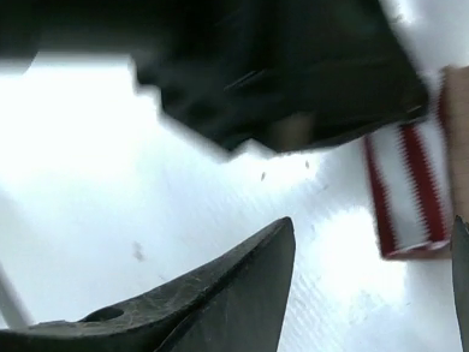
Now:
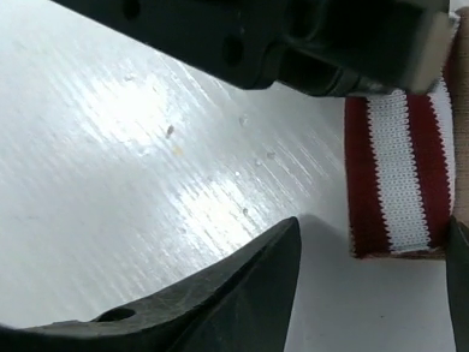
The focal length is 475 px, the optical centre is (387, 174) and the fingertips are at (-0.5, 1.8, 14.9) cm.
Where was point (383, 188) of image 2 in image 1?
[394, 202]
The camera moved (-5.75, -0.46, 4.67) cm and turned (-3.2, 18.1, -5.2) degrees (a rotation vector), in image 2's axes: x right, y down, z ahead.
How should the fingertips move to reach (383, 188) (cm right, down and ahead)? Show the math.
In image 1: (394, 202)
Lens distortion: small
With the camera's turn undone = (394, 202) rotated by (3.2, -18.1, 5.2) degrees = (238, 169)
Shift in x = 238 - 383 = -145 px
Pixels from centre = 238 - 387 = -149 px
Depth = (focal length · move right - pixels from centre · move ahead) / shift = (475 · (-5.75) - (-149) · 4.67) / (-145) = (-2731.25 - (-695.83)) / (-145) = -2035.42 / (-145) = 14.0 cm
Right of the camera = (x - centre x) · depth / focal length = (383 - 387) · 14.0 / 475 = -0.1 cm
Down from the camera = (y - centre y) · depth / focal length = (188 - 174) · 14.0 / 475 = 0.4 cm
Offset = (right, down, depth) - fingertips = (-0.1, 0.4, 14.0) - (-0.5, 1.8, 14.9) = (0.4, -1.4, -0.9) cm
Would closing now pinch that exact spot? maybe
